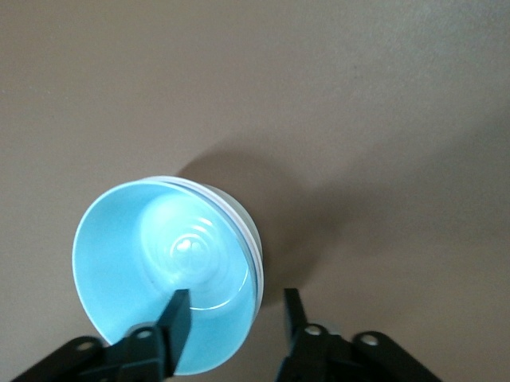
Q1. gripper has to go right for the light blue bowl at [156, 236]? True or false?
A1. False.

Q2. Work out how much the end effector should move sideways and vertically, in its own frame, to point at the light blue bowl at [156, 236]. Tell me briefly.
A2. Go 0.058 meters to the left and 0.023 meters up.

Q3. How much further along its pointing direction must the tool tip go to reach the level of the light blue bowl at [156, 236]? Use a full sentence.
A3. Along the gripper's pointing direction, the light blue bowl at [156, 236] lies ahead of the fingertips by 0.054 meters.

